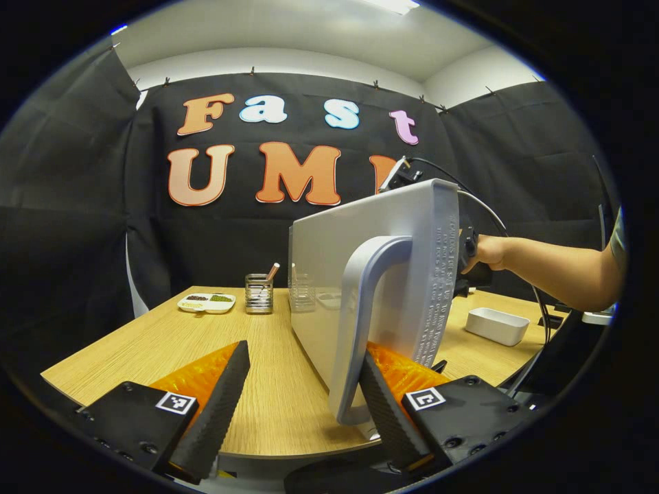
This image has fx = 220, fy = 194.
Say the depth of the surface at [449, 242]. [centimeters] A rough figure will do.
12 cm

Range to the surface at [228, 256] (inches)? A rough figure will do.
34 in

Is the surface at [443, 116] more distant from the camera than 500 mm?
yes

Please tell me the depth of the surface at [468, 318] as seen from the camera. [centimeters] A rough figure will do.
41 cm

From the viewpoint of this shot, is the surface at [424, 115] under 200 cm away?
yes

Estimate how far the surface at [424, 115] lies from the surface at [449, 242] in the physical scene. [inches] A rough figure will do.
62 in

